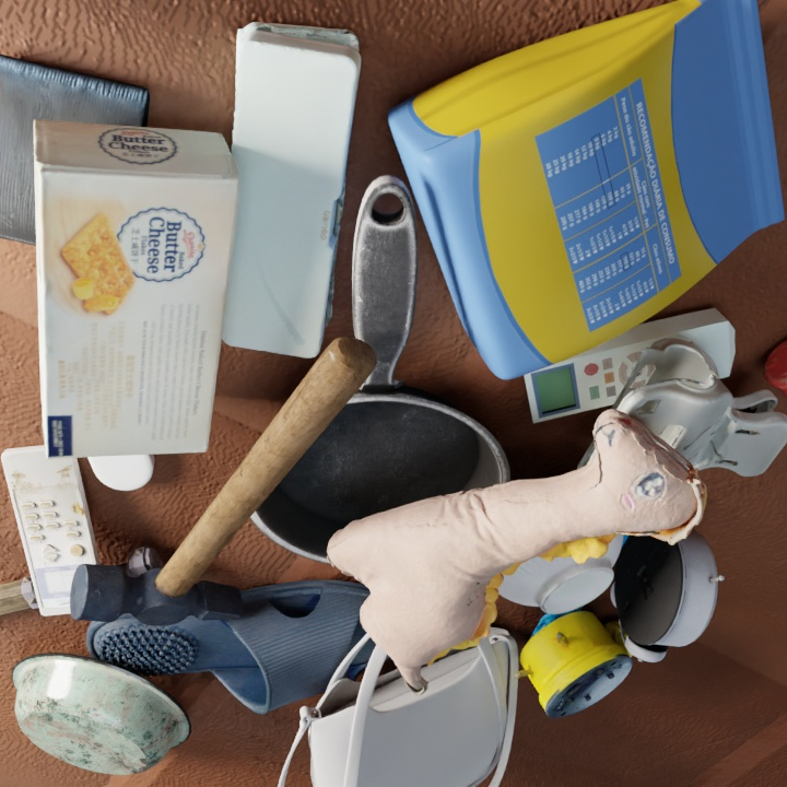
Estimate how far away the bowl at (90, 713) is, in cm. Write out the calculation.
Opposite edges: (11, 674), (189, 733)
Actual span ~ 15.6 cm
Span in pixels = sqrt((189 - 11)**2 + (733 - 674)**2) = 188 px
Focal length ~ 1000 px
Distance = focal length * actual span / span in pixels = 1000 * 15.6 / 188 = 83.0 cm
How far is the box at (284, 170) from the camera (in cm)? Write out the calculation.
Opposite edges: (301, 25), (269, 352)
Actual span ~ 19.5 cm
Span in pixels = sqrt((301 - 269)**2 + (352 - 25)**2) = 329 px
Distance = focal length * actual span / span in pixels = 1000 * 19.5 / 329 = 59.3 cm
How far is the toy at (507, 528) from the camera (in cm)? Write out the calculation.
Opposite edges: (359, 621), (667, 444)
Actual span ~ 23.7 cm
Span in pixels = sqrt((667 - 359)**2 + (621 - 444)**2) = 355 px
Distance = focal length * actual span / span in pixels = 1000 * 23.7 / 355 = 66.8 cm
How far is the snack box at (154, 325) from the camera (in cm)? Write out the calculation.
Opposite edges: (135, 127), (135, 455)
Actual span ~ 19.5 cm
Span in pixels = 455 - 127 = 328 px
Distance = focal length * actual span / span in pixels = 1000 * 19.5 / 328 = 59.5 cm
